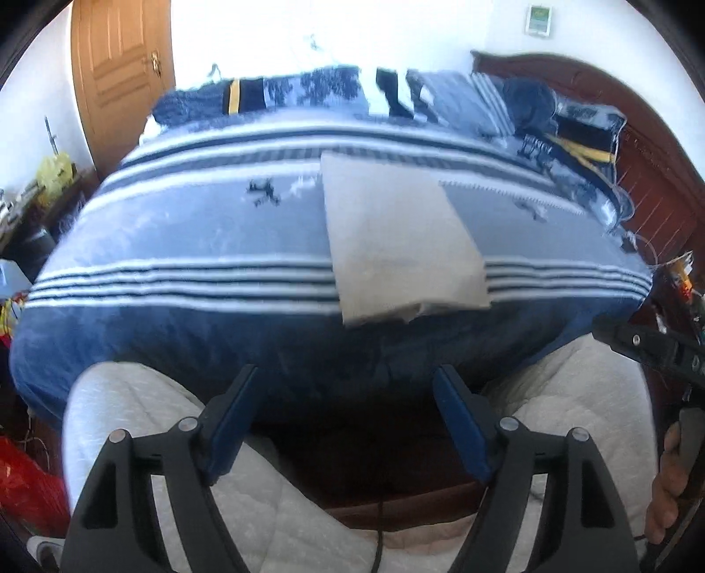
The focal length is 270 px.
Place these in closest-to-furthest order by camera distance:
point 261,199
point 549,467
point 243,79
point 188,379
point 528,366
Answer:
point 549,467 < point 188,379 < point 528,366 < point 261,199 < point 243,79

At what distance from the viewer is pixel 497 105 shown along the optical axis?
0.70 m

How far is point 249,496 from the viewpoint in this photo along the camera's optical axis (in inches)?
5.70

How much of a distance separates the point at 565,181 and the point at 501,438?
1.06 m

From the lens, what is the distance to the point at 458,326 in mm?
338

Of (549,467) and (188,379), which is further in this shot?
(188,379)

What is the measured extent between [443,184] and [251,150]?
0.49 m

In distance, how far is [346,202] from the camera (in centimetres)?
38.4

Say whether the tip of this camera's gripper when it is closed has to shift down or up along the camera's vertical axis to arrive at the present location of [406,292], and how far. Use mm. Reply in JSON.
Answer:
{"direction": "up", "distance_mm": 39}

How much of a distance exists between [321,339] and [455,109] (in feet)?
3.27

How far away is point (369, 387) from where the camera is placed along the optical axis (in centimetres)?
32.7

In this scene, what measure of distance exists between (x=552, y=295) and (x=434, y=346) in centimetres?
26.8

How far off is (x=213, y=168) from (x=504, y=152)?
101.2 centimetres

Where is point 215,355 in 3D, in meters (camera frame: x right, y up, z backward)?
(-0.155, -0.069, -0.281)

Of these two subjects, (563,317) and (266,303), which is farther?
(563,317)

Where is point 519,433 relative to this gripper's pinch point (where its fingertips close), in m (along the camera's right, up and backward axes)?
(0.051, -0.006, 0.070)

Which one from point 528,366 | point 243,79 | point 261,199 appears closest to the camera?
point 528,366

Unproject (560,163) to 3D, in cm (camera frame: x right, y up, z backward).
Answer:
(79.4, 49.7, -69.2)

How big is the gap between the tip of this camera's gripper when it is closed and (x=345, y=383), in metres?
0.20

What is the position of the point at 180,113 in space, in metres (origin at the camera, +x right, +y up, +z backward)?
(-0.707, 0.761, -0.775)

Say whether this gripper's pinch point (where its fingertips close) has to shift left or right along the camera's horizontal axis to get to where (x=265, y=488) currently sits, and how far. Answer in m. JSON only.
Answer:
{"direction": "left", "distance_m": 0.064}

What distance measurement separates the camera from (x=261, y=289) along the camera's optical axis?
1.085 ft

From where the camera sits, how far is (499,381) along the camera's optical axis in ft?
1.25

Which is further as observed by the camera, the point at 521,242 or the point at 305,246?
the point at 521,242

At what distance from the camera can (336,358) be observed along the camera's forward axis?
0.31 meters

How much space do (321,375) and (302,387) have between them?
2.8 centimetres

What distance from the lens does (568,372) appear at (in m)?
0.25
